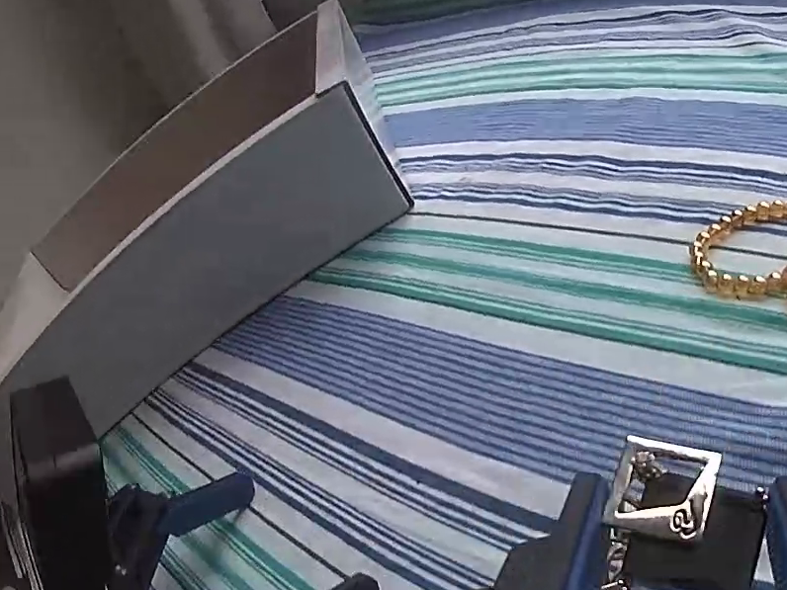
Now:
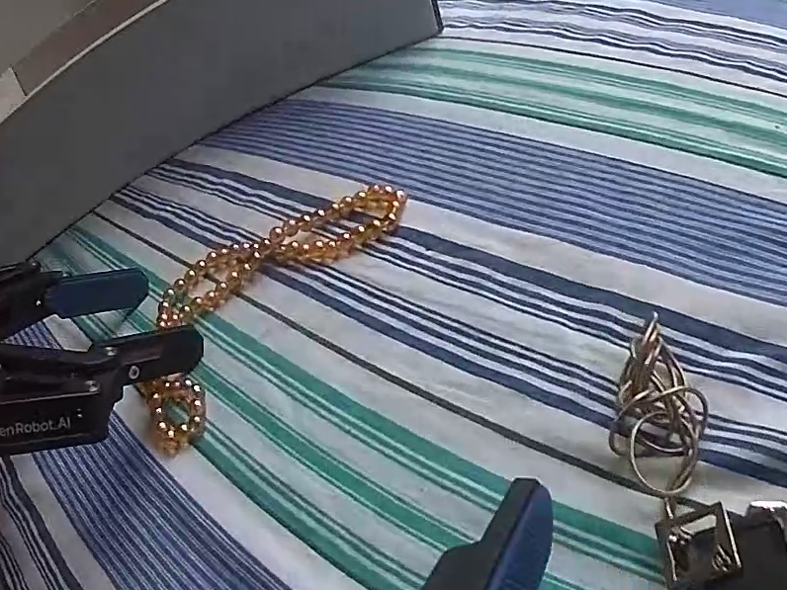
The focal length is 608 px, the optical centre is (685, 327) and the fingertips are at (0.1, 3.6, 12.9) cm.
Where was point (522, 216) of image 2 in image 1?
[497, 444]
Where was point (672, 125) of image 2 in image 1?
[632, 312]
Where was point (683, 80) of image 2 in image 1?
[643, 248]
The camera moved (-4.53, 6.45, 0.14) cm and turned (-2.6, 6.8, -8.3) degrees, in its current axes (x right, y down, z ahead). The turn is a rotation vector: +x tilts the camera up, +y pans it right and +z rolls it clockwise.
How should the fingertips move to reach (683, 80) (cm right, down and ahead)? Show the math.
Match in image 1: (643, 248)
Lens distortion: too large to triangulate
Estimated depth ≈ 27.6 cm
Right of the camera ≈ -0.1 cm
Down from the camera ≈ -11.9 cm
Offset = (right, down, depth) − fingertips = (-0.1, -11.9, 27.6) − (0.1, 3.6, 12.9) = (-0.2, -15.5, 14.7) cm
Between the fingers? no
